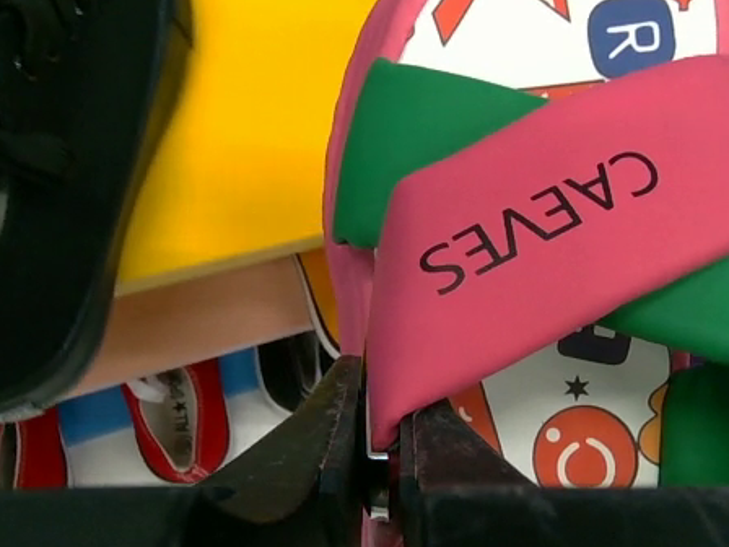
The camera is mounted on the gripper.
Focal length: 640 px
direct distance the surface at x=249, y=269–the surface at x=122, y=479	8.0 in
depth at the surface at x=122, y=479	19.0 in
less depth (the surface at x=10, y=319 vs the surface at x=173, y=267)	the surface at x=10, y=319
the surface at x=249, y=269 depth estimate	16.2 in
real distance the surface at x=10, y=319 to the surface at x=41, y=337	0.4 in
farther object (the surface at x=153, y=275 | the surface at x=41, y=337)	the surface at x=153, y=275
